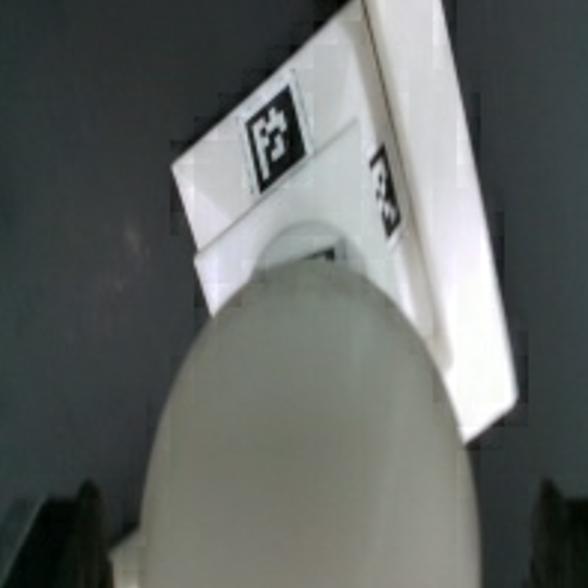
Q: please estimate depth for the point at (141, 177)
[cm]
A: 20.6cm from the camera.
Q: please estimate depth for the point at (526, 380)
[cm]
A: 22.2cm from the camera.
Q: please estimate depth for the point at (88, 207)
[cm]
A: 20.9cm from the camera.
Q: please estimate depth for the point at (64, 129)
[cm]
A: 20.2cm from the camera.
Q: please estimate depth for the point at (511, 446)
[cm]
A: 22.8cm from the camera.
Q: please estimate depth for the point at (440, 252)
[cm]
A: 18.1cm from the camera.
